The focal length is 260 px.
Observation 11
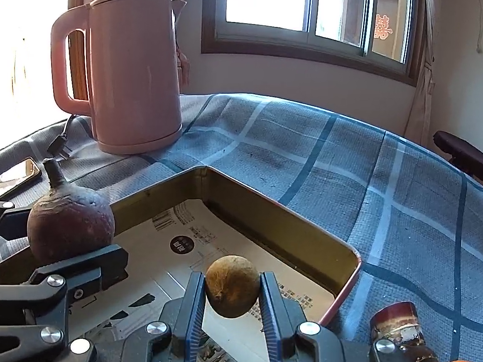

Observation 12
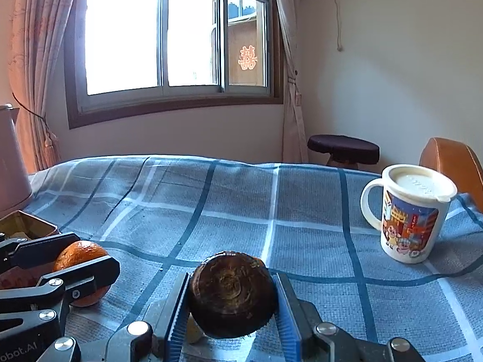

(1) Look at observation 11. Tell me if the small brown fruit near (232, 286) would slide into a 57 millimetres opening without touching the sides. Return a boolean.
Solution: True
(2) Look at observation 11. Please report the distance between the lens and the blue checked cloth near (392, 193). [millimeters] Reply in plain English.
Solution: 249 millimetres or so.
